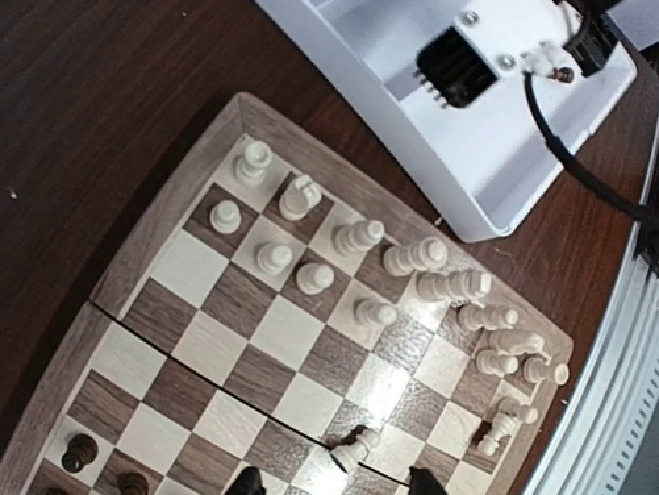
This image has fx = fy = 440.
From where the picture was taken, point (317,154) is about 0.247 m away.
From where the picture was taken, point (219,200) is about 0.228 m away.
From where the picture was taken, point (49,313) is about 0.216 m away.
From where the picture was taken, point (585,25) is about 0.180 m away.
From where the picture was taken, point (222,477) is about 0.209 m away.
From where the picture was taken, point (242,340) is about 0.222 m away.
